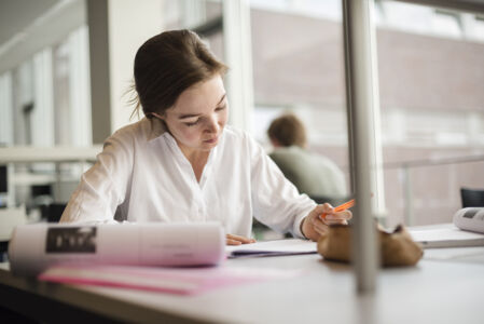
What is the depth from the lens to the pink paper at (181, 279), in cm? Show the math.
Opposite edges: (40, 274), (288, 277)
Real span across the line of sight: about 27.0 cm
Apparent span = sqrt((288 - 40)^2 + (277 - 274)^2) = 248 px
Focal length: about 480 px
Depth = focal length * real span / apparent span = 480 * 27.0 / 248 = 52.3 cm
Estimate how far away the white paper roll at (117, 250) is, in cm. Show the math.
Opposite edges: (8, 250), (224, 247)
Real span across the line of sight: about 26.2 cm
Apparent span = sqrt((224 - 8)^2 + (250 - 247)^2) = 216 px
Depth = focal length * real span / apparent span = 480 * 26.2 / 216 = 58.2 cm
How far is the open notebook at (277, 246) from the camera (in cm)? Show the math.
Opposite edges: (226, 250), (316, 245)
Real span across the line of sight: about 15.4 cm
Apparent span = sqrt((316 - 226)^2 + (250 - 245)^2) = 90 px
Depth = focal length * real span / apparent span = 480 * 15.4 / 90 = 82.1 cm
